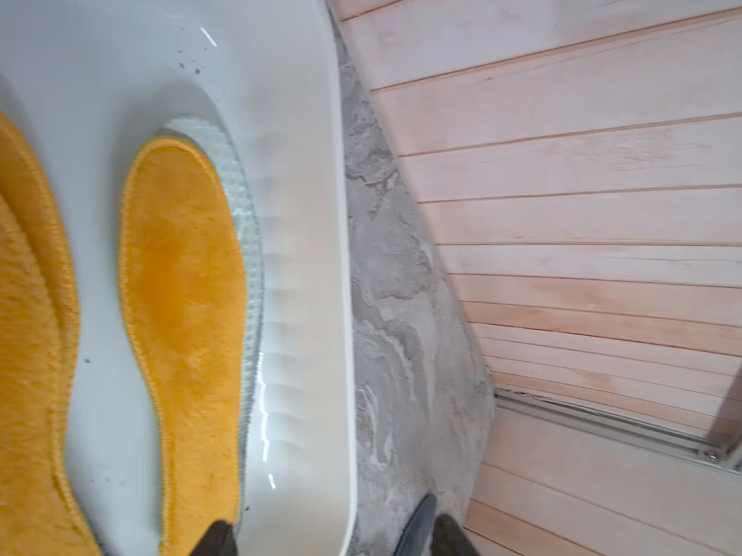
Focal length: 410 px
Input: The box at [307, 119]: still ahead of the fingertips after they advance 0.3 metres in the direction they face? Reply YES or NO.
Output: NO
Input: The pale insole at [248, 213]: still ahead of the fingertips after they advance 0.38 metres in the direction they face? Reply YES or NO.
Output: NO
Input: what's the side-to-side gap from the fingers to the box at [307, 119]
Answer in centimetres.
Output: left 1.6
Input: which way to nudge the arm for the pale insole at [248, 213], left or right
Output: left
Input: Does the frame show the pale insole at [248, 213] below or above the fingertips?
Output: above
